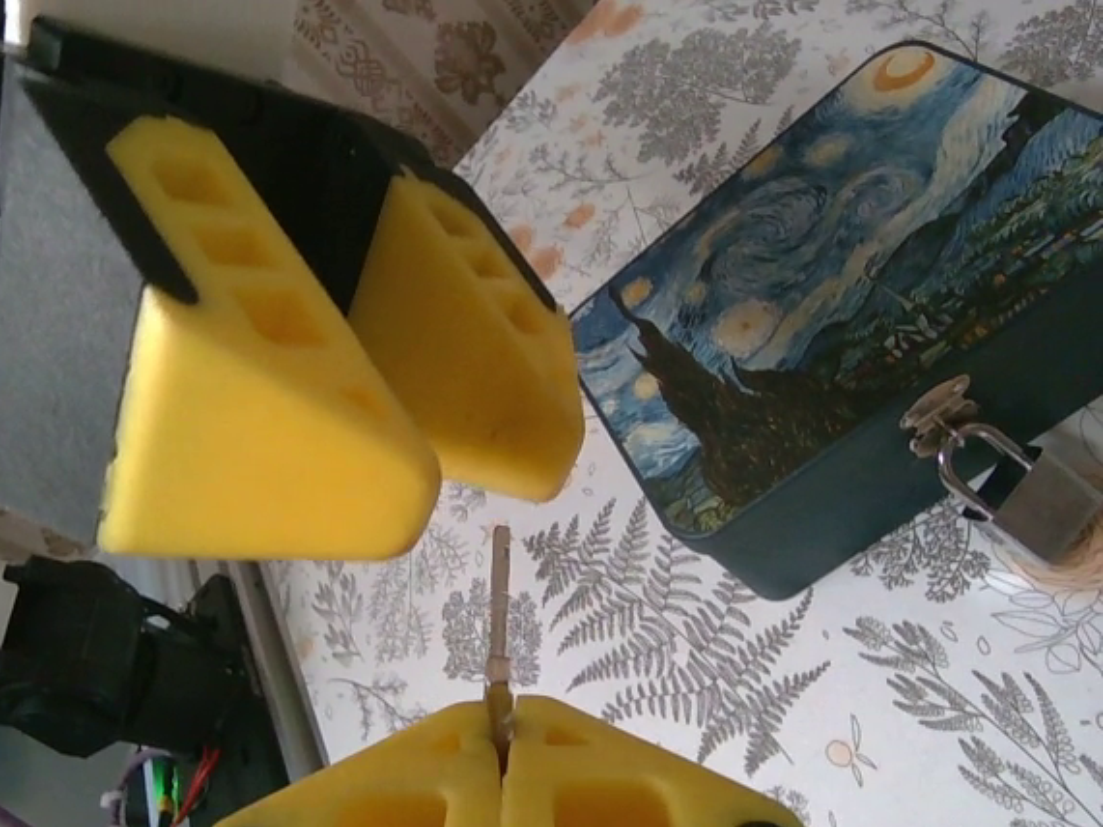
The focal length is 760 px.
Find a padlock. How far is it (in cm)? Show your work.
Pixel: (1053, 505)
Edge pixels: (987, 522), (1038, 454)
Apparent size = √((1038 − 987)² + (522 − 454)²) = 85 px
True size ≈ 2.6 cm
Distance from the camera = focal length × true size ÷ apparent size = 760 × 2.6 ÷ 85 = 23.2 cm
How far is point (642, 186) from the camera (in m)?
0.452
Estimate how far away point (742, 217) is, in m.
0.285
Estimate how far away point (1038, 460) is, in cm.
22.7
